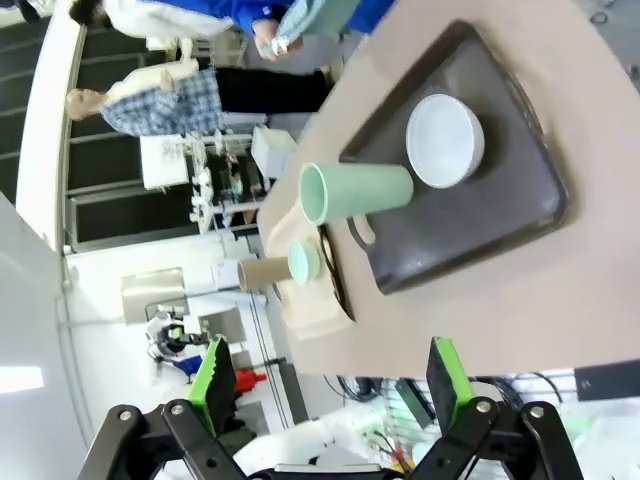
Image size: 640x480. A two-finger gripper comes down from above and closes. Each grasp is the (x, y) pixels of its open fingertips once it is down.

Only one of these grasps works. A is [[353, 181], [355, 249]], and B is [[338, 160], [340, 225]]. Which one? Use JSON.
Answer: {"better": "B", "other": "slips"}

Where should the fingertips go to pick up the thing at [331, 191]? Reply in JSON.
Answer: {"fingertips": [[333, 160], [340, 224]]}

